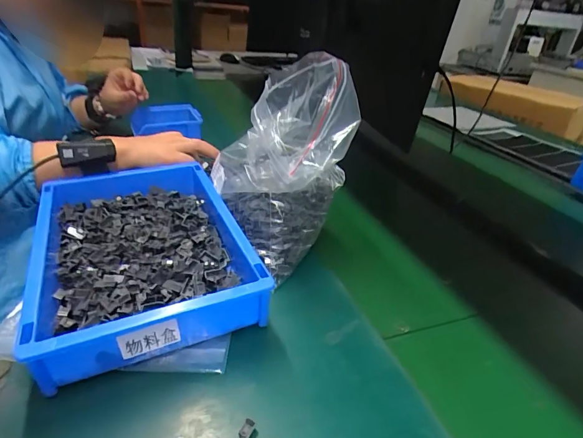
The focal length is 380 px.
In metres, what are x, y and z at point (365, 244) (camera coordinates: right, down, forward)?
(0.105, 0.036, 0.532)

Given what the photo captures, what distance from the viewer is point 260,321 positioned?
39.3 cm

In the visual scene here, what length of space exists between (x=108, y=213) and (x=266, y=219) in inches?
9.03

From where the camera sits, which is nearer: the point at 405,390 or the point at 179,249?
the point at 405,390

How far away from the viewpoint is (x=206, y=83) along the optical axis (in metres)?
1.434

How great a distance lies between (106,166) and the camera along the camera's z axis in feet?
1.804

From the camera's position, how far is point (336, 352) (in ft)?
1.214

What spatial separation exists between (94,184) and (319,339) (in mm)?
384

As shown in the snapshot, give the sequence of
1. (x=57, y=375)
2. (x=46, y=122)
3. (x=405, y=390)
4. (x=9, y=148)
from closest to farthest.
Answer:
1. (x=57, y=375)
2. (x=405, y=390)
3. (x=9, y=148)
4. (x=46, y=122)

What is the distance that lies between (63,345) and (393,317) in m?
0.327

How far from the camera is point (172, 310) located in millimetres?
325

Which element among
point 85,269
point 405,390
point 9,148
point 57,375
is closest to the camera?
point 57,375

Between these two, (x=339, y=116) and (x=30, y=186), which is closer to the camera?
(x=339, y=116)

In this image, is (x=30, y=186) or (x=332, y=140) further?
(x=30, y=186)

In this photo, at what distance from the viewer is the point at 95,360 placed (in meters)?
0.317

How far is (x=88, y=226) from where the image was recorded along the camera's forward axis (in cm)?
48.7

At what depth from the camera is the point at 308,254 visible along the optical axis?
48.4cm

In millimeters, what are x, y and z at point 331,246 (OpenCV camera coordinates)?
(55, 37, 511)

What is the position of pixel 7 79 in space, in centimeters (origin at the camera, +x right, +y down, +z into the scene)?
(-46.6, -22.8, 61.5)

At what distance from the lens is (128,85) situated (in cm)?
77.1

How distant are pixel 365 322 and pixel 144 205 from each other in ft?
1.109

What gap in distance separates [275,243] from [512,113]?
4.136ft

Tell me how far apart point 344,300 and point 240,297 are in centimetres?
14.6
